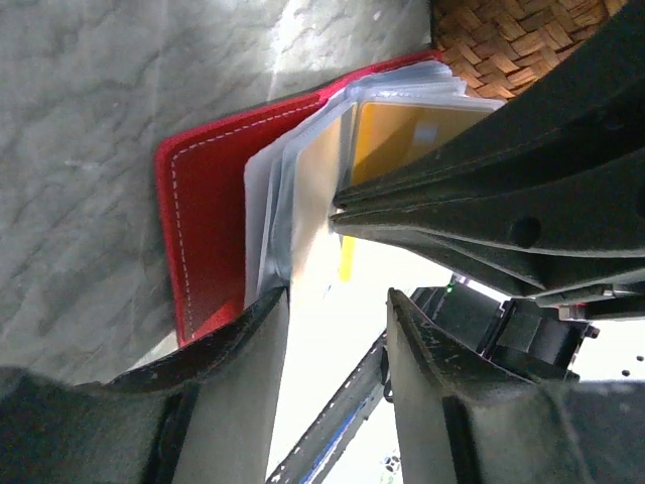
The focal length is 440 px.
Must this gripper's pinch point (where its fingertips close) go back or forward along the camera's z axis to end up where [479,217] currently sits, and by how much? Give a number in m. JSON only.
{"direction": "back", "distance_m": 0.029}

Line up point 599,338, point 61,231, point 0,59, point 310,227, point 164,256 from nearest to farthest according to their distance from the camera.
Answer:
point 0,59 < point 61,231 < point 164,256 < point 310,227 < point 599,338

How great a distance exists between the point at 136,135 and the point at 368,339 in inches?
10.23

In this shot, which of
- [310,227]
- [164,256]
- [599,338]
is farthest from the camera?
[599,338]

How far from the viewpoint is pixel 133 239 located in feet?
0.372

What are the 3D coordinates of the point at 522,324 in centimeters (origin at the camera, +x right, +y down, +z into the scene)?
(18.3, 7.5, 38.2)

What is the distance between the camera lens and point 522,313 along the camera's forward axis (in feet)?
1.280

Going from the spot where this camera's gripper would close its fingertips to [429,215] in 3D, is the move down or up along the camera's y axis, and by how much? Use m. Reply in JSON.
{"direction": "up", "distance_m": 0.027}

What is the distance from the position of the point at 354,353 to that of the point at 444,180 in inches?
8.13

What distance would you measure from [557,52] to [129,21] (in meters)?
0.155

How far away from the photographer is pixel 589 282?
11.8 cm

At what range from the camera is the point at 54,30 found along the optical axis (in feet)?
0.263

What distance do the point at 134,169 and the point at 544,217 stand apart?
0.327 ft

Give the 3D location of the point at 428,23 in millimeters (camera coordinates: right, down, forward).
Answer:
(49, -100, 195)

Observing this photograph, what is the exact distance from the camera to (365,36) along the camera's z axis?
158 mm

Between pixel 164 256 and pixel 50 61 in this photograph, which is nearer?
pixel 50 61

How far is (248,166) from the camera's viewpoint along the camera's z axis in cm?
12.3

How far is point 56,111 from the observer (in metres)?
0.086

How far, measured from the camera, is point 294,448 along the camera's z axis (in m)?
0.296

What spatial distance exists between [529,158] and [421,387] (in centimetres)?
7.6

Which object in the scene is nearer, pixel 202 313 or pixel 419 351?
pixel 419 351

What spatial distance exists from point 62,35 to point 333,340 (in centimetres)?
21.6

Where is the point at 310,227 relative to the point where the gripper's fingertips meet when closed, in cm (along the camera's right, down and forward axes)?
(-0.9, -2.3, 0.0)

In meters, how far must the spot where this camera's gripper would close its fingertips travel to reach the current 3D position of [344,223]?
0.030

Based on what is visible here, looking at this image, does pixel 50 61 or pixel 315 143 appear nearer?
pixel 50 61

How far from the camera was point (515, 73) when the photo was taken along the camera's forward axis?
0.181 m

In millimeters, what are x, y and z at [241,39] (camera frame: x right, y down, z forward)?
(-21, -52, 114)
